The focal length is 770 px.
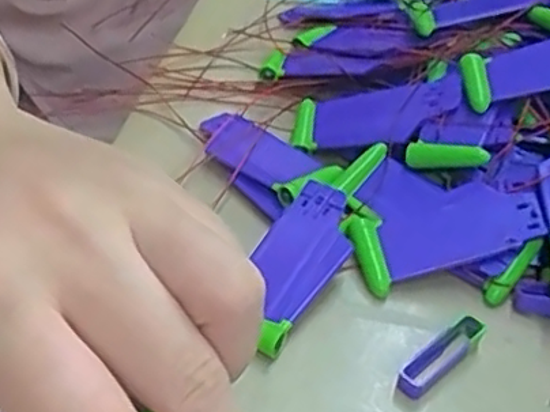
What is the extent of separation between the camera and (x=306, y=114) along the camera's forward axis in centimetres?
43.3

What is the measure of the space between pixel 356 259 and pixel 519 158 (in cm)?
9.4

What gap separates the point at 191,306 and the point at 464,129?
248mm

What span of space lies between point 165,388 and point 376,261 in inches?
8.02

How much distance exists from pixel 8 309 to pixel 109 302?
20mm

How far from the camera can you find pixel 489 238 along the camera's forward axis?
1.128ft

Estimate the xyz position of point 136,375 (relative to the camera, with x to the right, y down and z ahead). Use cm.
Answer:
(-2.8, 3.5, 15.7)

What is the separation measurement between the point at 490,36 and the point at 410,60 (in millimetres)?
44

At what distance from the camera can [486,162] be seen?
1.223 ft

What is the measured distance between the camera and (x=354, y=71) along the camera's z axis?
0.440m

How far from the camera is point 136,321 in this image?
0.158 meters

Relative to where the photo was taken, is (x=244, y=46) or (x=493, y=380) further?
(x=244, y=46)

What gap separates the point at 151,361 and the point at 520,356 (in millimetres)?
215

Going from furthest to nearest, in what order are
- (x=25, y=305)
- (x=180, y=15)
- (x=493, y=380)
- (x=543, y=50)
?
(x=180, y=15)
(x=543, y=50)
(x=493, y=380)
(x=25, y=305)

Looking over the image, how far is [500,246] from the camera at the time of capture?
344 mm

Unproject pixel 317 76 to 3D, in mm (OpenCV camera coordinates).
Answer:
(24, -74, 443)

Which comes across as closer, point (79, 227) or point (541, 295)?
point (79, 227)

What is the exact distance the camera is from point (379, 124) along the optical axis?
397 mm

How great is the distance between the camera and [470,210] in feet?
1.170

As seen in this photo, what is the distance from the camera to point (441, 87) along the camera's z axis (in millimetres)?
395

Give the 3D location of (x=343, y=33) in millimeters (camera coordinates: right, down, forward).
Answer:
(42, -107, 479)

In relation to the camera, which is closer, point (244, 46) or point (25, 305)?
point (25, 305)

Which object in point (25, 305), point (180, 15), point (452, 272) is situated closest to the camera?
point (25, 305)
